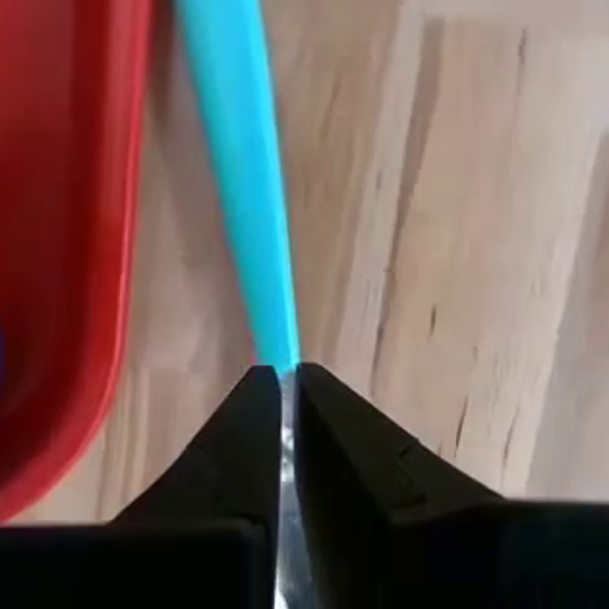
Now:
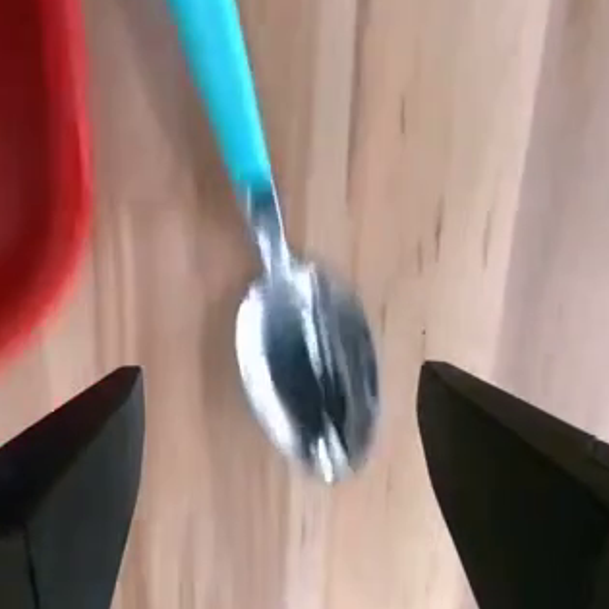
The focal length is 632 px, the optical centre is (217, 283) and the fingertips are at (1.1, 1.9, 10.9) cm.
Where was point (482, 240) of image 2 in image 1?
[503, 447]
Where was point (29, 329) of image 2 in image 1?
[37, 490]
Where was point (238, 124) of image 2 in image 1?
[273, 308]
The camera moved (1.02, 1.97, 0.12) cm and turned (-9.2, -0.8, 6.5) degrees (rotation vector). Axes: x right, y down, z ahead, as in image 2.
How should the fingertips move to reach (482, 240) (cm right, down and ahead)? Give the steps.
In image 1: (503, 447)
Lens distortion: small
With the camera's turn undone = (503, 447) rotated by (9.2, 0.8, -6.5) degrees = (517, 310)
Shift in y = 310 − 240 = 70 px
Pixels from centre = 310 − 283 = 27 px
Depth = (focal length × move down − pixels from centre × move ahead) ÷ shift = (632 × 1.97 − 27 × 0.12) ÷ 70 = (1245.04 − 3.24) ÷ 70 = 1241.8 ÷ 70 = 17.7 cm
Right of the camera = (x − centre x) × depth ÷ focal length = (482 − 217) × 17.7 ÷ 632 = 7.4 cm
Down from the camera = (y − centre y) × depth ÷ focal length = (240 − 283) × 17.7 ÷ 632 = -1.2 cm
Offset = (right, down, depth) − fingertips = (7.4, -1.2, 17.7) − (1.1, 1.9, 10.9) = (6.3, -3.1, 6.8) cm
Would closing now pinch that exact spot? no
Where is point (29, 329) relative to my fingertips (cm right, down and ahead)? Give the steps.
In image 1: (37, 490)
Lens distortion: small
With the camera's turn undone = (37, 490) rotated by (9.2, 0.8, -6.5) degrees = (71, 399)
Shift in y = 399 − 329 = 70 px
Pixels from centre = 399 − 283 = 116 px
Depth = (focal length × move down − pixels from centre × move ahead) ÷ shift = (632 × 1.97 − 116 × 0.12) ÷ 70 = (1245.04 − 13.92) ÷ 70 = 1231.12 ÷ 70 = 17.6 cm
Right of the camera = (x − centre x) × depth ÷ focal length = (29 − 217) × 17.6 ÷ 632 = -5.2 cm
Down from the camera = (y − centre y) × depth ÷ focal length = (329 − 283) × 17.6 ÷ 632 = 1.3 cm
Offset = (right, down, depth) − fingertips = (-5.2, 1.3, 17.6) − (1.1, 1.9, 10.9) = (-6.3, -0.6, 6.7) cm
Would closing now pinch that exact spot? no
